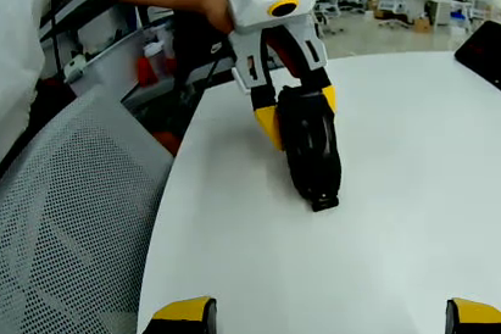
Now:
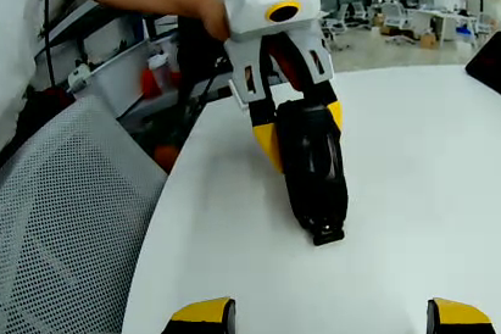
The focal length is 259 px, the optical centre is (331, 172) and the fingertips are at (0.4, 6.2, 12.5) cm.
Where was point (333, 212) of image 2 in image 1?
[329, 183]
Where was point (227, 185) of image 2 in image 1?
[229, 164]
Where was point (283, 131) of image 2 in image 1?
[282, 114]
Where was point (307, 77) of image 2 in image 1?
[304, 65]
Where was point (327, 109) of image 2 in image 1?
[322, 94]
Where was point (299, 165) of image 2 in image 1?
[298, 142]
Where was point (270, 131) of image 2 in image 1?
[271, 113]
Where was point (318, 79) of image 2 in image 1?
[314, 66]
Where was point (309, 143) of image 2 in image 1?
[307, 123]
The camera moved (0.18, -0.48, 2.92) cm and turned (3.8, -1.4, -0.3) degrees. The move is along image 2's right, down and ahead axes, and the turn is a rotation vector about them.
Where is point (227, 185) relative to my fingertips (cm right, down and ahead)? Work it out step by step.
Same point in image 1: (229, 164)
Lens distortion: small
Corrected for the turn = (229, 164) rotated by (-3.8, 1.4, 0.3) degrees = (236, 181)
Disparity in x = 236 − 227 = 9 px, too small to triangulate
Depth ≈ 27.0 cm
Right of the camera ≈ -11.6 cm
Down from the camera ≈ 1.5 cm
From the fingertips = (right, down, depth) − fingertips = (-11.6, 1.5, 27.0) − (0.4, 6.2, 12.5) = (-12.0, -4.7, 14.5) cm
Between the fingers? no
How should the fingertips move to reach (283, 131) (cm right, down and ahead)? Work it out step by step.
Same point in image 1: (282, 114)
Lens distortion: small
Corrected for the turn = (282, 114) rotated by (-3.8, 1.4, 0.3) degrees = (289, 132)
Disparity in x = 289 − 283 = 6 px, too small to triangulate
Depth ≈ 20.0 cm
Right of the camera ≈ -3.8 cm
Down from the camera ≈ -3.3 cm
From the fingertips = (right, down, depth) − fingertips = (-3.8, -3.3, 20.0) − (0.4, 6.2, 12.5) = (-4.2, -9.5, 7.5) cm
Between the fingers? no
